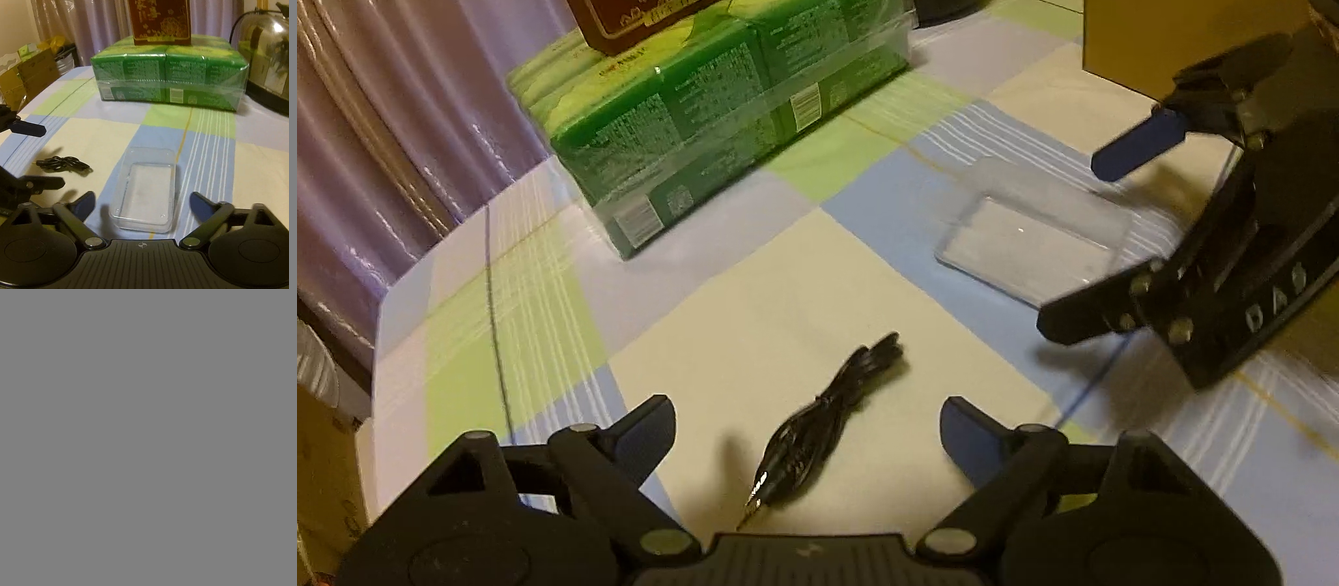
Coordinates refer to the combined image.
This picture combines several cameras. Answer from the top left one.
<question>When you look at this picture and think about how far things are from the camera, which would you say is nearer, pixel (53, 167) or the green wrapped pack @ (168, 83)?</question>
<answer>Going with pixel (53, 167).</answer>
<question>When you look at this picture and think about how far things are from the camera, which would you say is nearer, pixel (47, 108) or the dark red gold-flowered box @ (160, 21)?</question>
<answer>Going with the dark red gold-flowered box @ (160, 21).</answer>
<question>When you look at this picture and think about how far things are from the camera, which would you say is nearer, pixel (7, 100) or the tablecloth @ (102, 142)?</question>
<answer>Going with the tablecloth @ (102, 142).</answer>
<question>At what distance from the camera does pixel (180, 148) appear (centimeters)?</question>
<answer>It's about 21.5 centimeters away.</answer>
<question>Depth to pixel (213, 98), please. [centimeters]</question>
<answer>Its depth is about 25.1 centimeters.</answer>
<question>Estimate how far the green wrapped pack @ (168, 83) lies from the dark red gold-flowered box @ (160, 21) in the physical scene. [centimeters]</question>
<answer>I get 11.8 centimeters.</answer>
